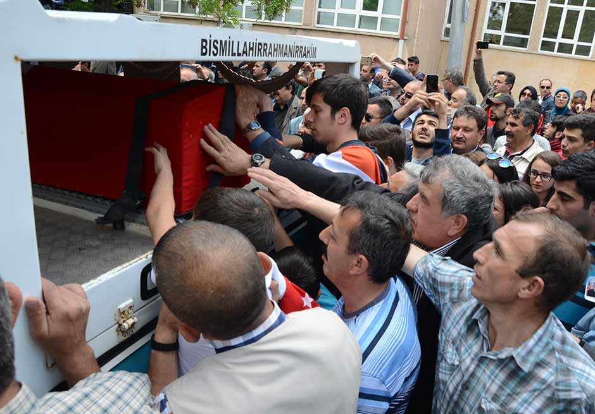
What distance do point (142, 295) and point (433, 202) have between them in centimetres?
118

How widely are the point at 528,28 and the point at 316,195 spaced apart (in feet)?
59.3

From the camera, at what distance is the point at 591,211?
7.54 feet

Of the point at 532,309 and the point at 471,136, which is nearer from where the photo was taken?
the point at 532,309

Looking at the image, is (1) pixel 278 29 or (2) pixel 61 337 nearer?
(2) pixel 61 337

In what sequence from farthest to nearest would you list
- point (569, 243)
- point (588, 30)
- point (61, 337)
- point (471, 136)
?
1. point (588, 30)
2. point (471, 136)
3. point (569, 243)
4. point (61, 337)

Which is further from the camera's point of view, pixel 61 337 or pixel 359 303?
pixel 359 303

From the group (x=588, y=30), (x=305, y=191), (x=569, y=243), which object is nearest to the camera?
(x=569, y=243)

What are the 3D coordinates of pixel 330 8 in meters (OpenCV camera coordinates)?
(1.19, -7.25, 16.86)

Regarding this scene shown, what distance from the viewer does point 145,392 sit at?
3.61 feet

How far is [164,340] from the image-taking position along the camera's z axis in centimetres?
137

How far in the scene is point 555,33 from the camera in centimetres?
1647

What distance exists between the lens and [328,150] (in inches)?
103

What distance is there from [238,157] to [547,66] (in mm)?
17878

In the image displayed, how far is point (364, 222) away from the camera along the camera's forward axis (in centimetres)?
159

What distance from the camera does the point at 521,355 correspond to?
4.60 ft

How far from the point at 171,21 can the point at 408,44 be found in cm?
943

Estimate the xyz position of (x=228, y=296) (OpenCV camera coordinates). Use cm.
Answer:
(-16, 20, 106)

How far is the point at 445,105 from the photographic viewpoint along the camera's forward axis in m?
3.45

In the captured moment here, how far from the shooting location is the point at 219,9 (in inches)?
551

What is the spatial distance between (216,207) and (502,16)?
18615 mm

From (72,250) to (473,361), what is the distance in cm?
142

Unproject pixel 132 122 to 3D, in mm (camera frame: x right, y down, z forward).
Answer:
(-609, -311, 1706)
